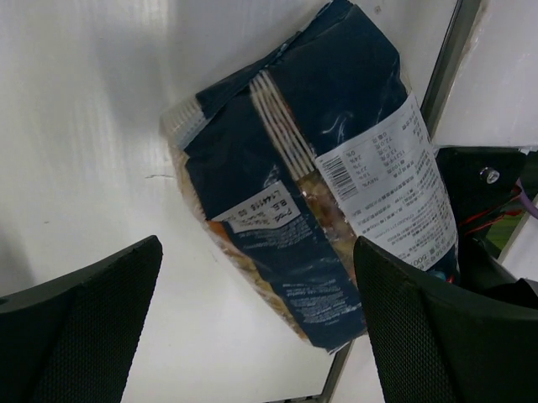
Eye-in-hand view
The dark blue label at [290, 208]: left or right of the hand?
Right, that's it.
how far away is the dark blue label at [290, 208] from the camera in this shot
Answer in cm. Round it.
The camera is 16 centimetres from the dark blue label at [290, 208].
